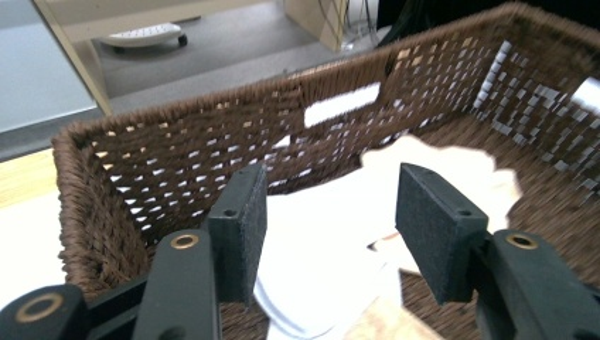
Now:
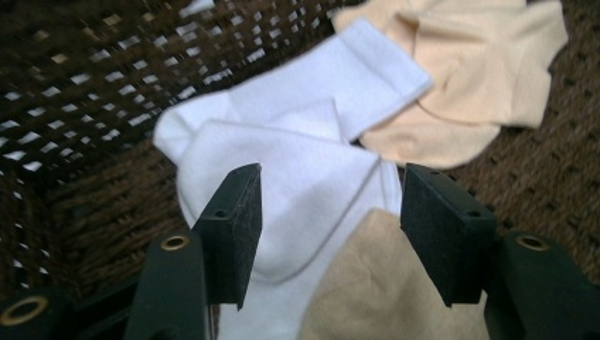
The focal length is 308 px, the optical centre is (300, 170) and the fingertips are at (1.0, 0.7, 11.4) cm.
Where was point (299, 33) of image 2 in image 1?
[337, 161]
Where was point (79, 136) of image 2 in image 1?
[177, 206]
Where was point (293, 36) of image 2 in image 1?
[332, 163]
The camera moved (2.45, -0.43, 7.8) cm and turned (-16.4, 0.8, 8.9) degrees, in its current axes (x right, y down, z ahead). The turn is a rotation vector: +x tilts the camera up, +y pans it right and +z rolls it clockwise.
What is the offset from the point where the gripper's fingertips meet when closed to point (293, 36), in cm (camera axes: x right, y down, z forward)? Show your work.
Same point in image 1: (332, 163)
Lens distortion: small
Without the rotation = (332, 163) rotated by (16.4, -0.8, -8.9) degrees = (321, 67)
Shift in y = 67 - 36 = 31 px
Pixels from centre = 67 - 170 = -103 px
Depth = (focal length × move down - pixels from centre × move ahead) / shift = (308 × (-0.43) - (-103) × 7.8) / 31 = (-132.44 - (-803.4)) / 31 = 670.96 / 31 = 21.6 cm
Right of the camera = (x - centre x) × depth / focal length = (293 - 300) × 21.6 / 308 = -0.5 cm
Down from the camera = (y - centre y) × depth / focal length = (36 - 170) × 21.6 / 308 = -9.4 cm
From the fingertips = (right, down, depth) - fingertips = (-0.5, -9.4, 21.6) - (1.0, 0.7, 11.4) = (-1.5, -10.1, 10.2) cm
Between the fingers? no
